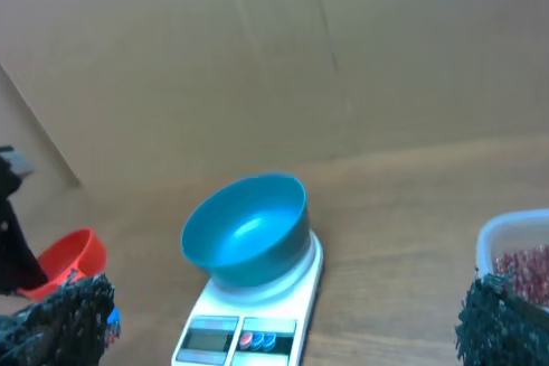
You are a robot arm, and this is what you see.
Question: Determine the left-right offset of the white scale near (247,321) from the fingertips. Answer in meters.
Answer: Something like 0.051 m left.

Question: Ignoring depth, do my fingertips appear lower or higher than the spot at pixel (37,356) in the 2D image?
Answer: In the 2D image, the fingertips appear higher than the spot at pixel (37,356).

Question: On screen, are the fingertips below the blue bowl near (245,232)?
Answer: Yes.

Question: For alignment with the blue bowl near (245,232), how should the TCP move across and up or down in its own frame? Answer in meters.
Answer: Move the gripper 0.068 m left and 0.234 m down.

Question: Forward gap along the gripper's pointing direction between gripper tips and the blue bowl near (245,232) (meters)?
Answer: 0.359 m in the pointing direction.

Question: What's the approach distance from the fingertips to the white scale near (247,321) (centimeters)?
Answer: 22.9 cm more.

